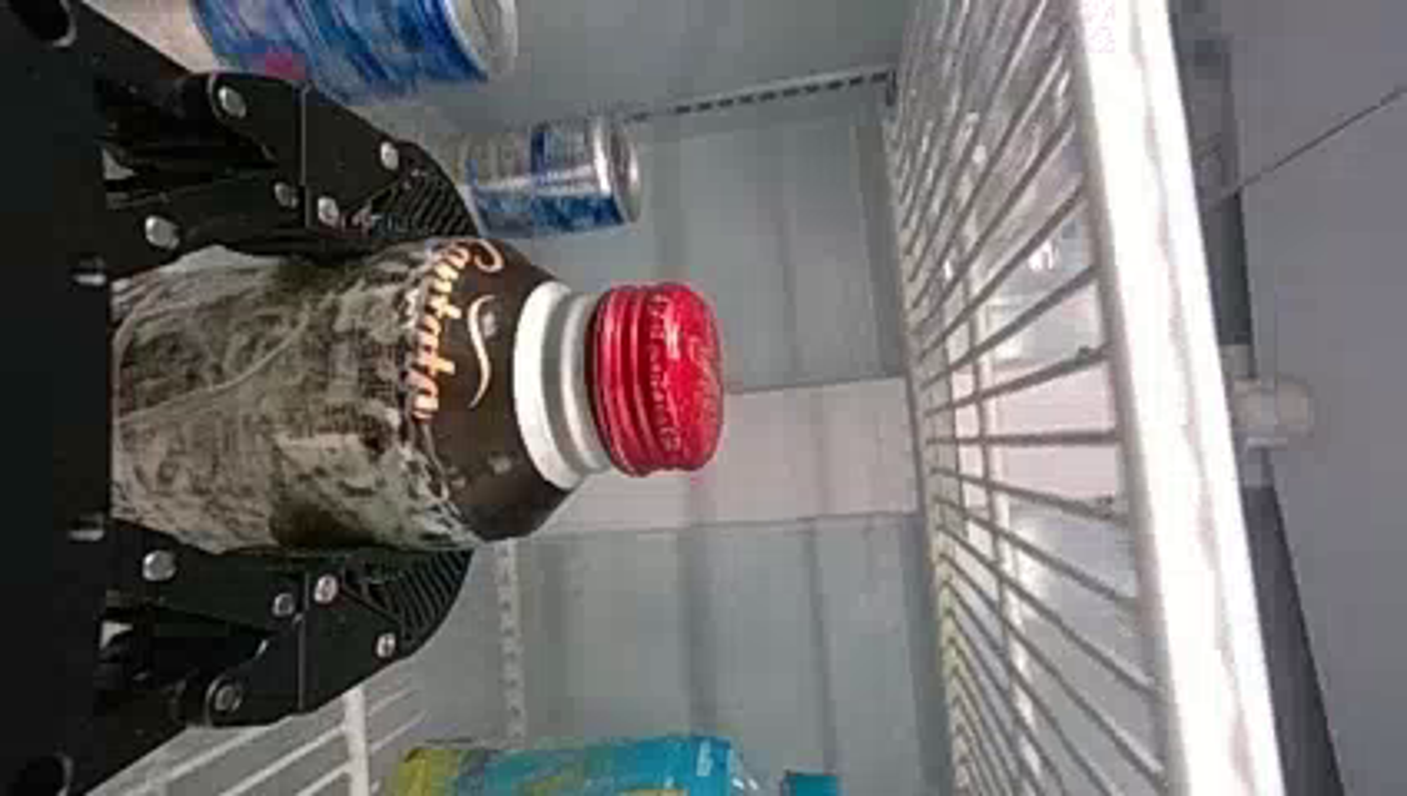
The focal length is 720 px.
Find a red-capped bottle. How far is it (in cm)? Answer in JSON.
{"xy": [383, 402], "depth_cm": 13.2}
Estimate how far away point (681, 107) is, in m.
0.46
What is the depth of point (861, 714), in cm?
46.0
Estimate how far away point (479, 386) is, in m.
0.14
